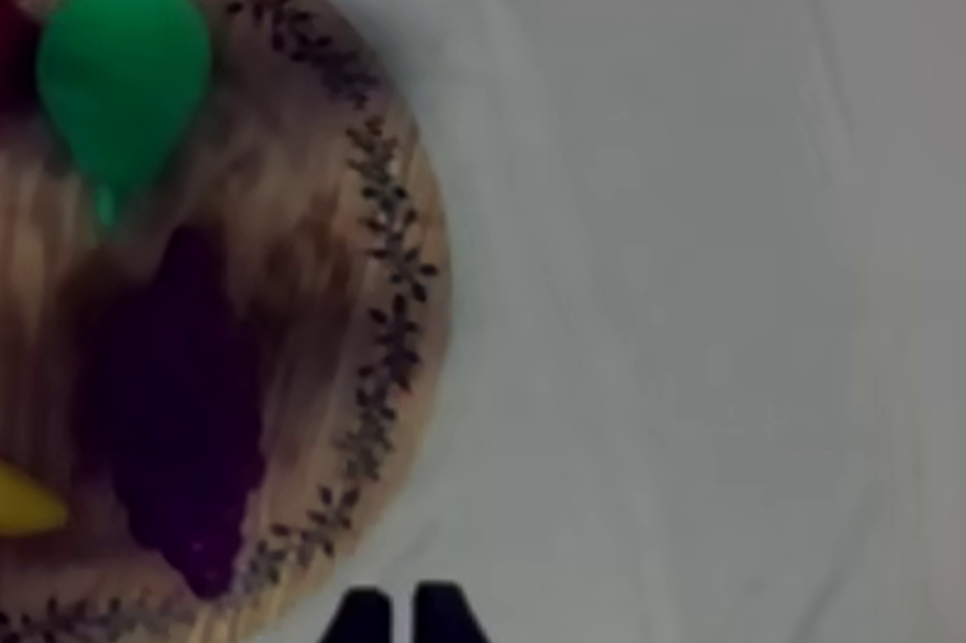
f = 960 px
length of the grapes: 11.8 cm
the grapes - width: 6.1 cm
